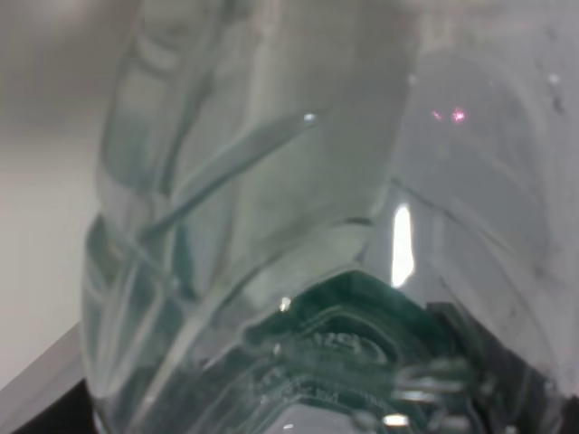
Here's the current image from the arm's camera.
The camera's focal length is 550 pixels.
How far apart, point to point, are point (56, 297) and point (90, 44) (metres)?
Around 0.105 m, point to point.
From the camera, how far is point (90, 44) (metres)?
Roughly 0.192 m from the viewpoint.
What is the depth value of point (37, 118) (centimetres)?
The depth is 18.6 cm.
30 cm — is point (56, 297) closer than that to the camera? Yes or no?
yes
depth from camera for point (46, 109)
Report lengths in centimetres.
About 18.8 cm from the camera.
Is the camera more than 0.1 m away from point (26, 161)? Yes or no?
yes
